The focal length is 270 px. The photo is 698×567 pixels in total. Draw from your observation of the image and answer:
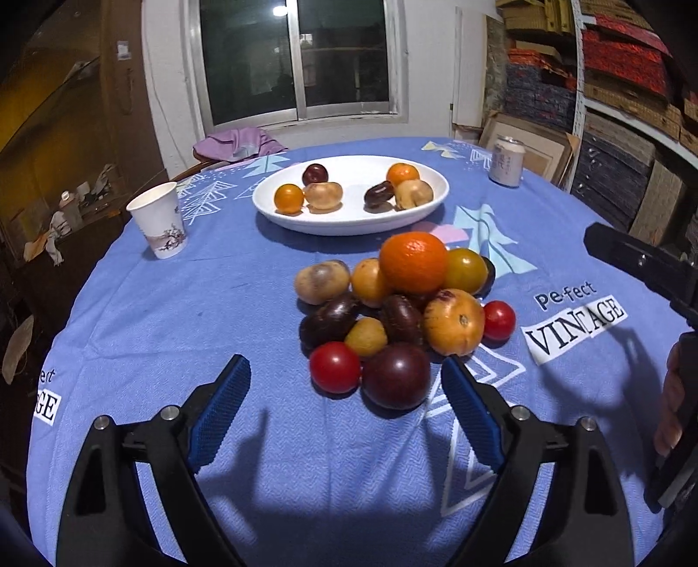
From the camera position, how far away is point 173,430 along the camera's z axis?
5.9 centimetres

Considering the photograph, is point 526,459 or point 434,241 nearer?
point 526,459

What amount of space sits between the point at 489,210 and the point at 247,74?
1506 mm

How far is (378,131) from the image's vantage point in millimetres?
1322

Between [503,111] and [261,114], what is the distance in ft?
4.860

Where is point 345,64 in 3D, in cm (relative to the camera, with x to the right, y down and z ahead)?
(0.5, -126.0, 113.0)

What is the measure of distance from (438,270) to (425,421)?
0.303 ft

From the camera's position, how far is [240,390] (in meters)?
0.097

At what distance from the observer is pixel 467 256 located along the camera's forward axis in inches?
6.98

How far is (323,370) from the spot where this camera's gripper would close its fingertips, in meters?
0.025

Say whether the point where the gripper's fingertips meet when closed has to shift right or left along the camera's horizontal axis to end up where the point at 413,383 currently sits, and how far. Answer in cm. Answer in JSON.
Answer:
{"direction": "right", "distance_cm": 3.6}

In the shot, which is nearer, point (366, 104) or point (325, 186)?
point (325, 186)

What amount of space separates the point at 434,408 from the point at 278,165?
1.776 ft

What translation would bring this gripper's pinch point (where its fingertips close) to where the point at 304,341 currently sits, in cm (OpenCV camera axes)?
(-2.6, 0.0, 3.8)

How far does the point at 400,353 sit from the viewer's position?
0.457 ft

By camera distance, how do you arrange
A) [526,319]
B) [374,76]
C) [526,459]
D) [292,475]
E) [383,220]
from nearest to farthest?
1. [526,459]
2. [292,475]
3. [526,319]
4. [383,220]
5. [374,76]

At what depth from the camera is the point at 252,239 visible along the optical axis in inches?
11.99

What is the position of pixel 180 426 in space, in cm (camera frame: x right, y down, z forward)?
(-5.0, 4.2, 6.3)

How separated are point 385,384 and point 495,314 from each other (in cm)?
9.5

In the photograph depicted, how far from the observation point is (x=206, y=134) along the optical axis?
120.3 centimetres

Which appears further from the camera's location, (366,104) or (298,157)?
(366,104)

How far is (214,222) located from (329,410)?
32.2 centimetres

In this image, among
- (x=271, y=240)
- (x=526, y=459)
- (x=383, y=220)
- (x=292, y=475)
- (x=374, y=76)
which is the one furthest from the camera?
(x=374, y=76)

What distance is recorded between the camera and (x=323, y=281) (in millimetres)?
192

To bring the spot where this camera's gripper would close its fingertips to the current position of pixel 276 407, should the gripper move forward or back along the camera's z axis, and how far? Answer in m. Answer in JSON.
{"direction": "forward", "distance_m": 0.022}

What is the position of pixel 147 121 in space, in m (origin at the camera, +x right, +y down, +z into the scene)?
(-0.995, -0.836, 0.879)

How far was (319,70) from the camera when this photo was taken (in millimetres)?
1123
